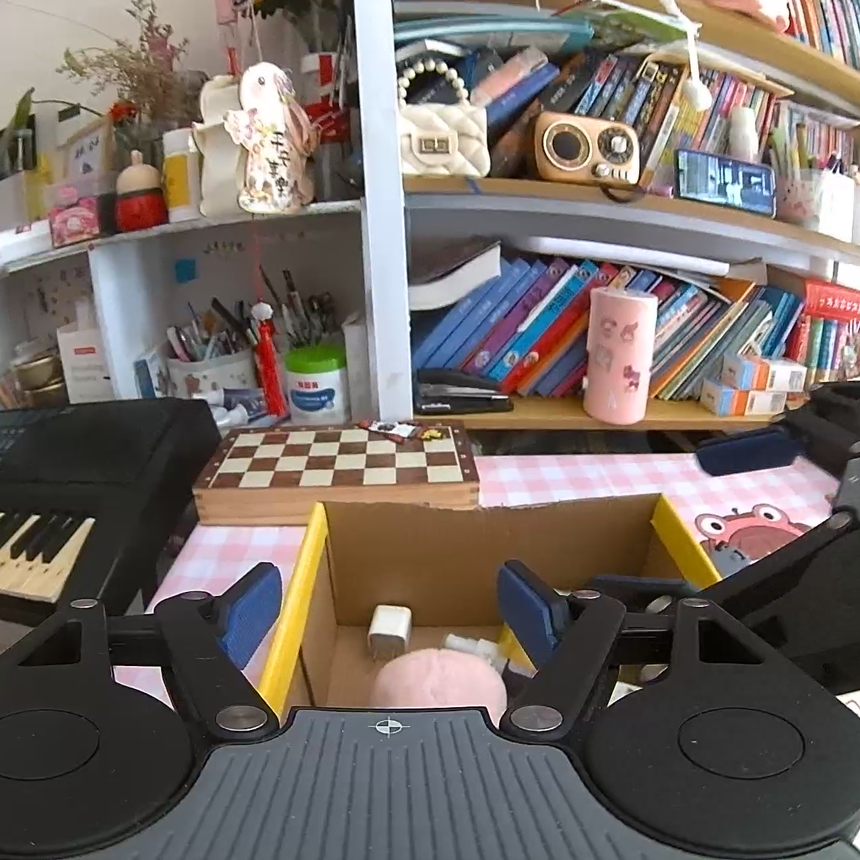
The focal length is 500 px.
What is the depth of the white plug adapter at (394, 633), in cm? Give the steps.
Real size ≈ 2.8 cm
Edge pixels: (368, 631), (409, 635)
Size in the image = √((409 − 368)² + (635 − 631)²) = 41 px
Depth = focal length × real size ÷ size in the image = 500 × 2.8 ÷ 41 = 34.1 cm
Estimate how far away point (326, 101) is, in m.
0.510
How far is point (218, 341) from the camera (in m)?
0.724
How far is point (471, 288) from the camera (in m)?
0.572
